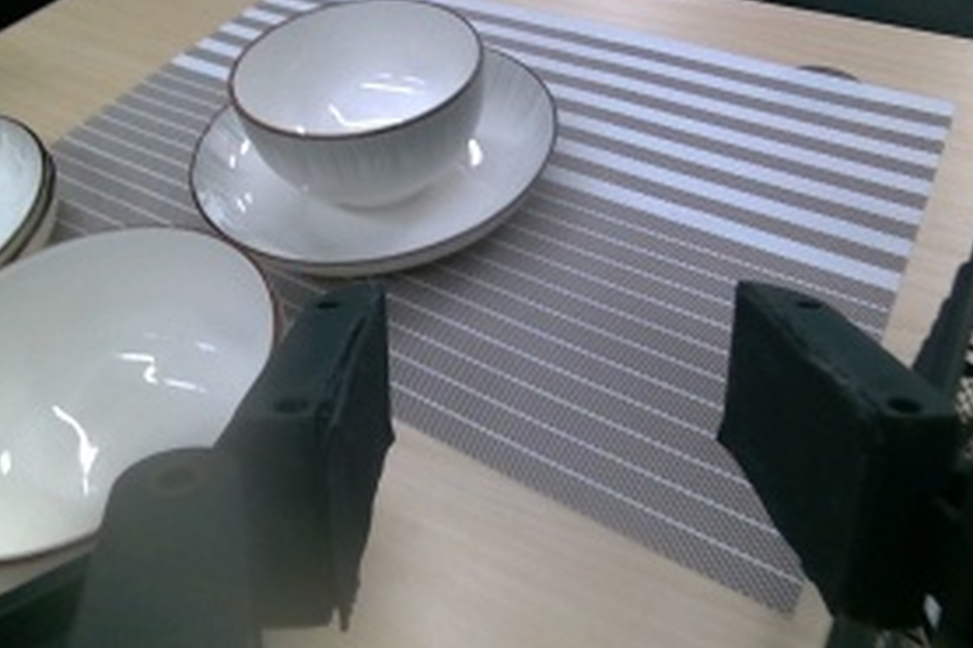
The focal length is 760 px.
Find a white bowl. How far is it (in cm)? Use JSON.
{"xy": [355, 82], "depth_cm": 38.4}
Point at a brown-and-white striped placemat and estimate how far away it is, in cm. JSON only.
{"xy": [743, 169], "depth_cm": 38.0}
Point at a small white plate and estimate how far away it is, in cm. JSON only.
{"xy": [309, 236], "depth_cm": 36.4}
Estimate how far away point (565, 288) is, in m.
0.34
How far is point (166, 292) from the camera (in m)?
0.26
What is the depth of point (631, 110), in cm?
42.1
